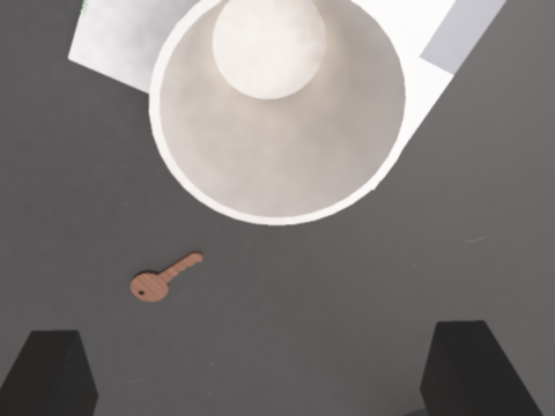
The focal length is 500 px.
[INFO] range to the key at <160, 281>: 31.3 centimeters
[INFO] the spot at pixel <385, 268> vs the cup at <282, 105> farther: The spot at pixel <385, 268>
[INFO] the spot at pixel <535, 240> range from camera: 31.7 centimeters
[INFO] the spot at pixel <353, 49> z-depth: 19.4 centimeters
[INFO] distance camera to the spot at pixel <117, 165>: 27.1 centimeters
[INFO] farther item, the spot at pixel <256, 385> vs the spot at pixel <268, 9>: The spot at pixel <256, 385>
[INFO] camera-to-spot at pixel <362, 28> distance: 16.8 centimeters
